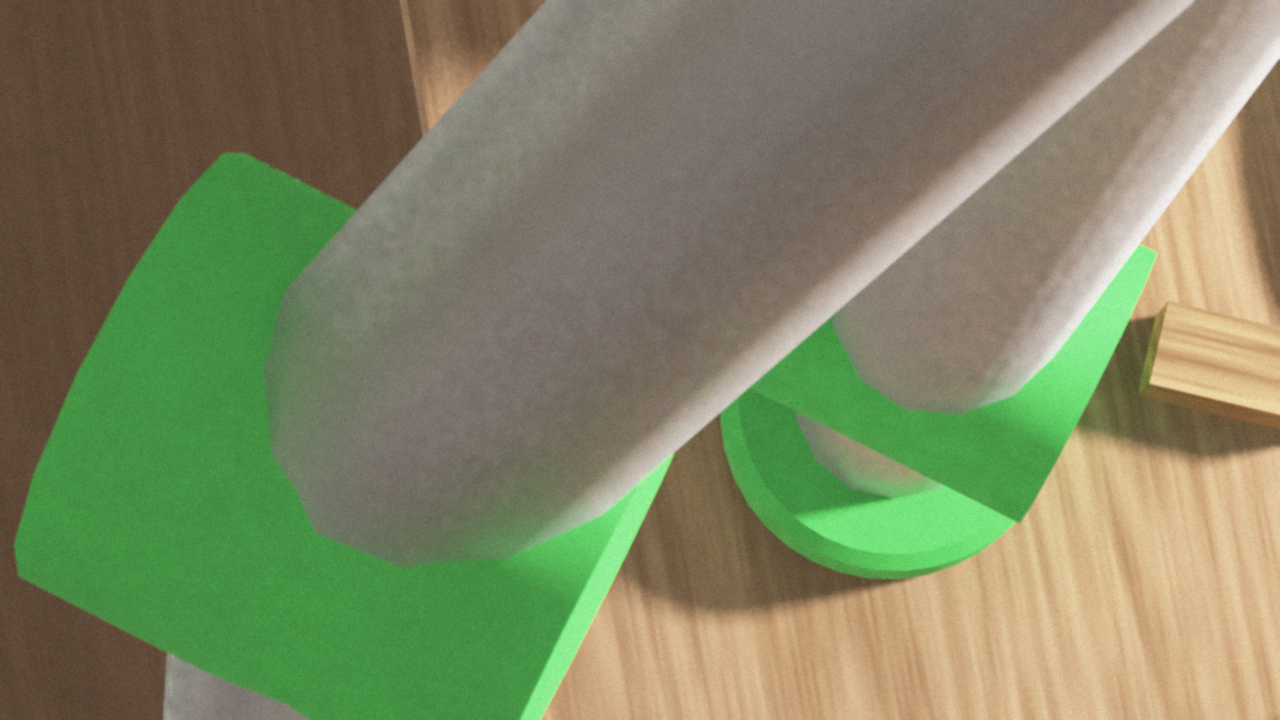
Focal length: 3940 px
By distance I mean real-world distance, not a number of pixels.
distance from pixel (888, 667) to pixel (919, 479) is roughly 86 mm
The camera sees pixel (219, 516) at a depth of 530 mm.
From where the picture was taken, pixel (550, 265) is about 472 mm away.
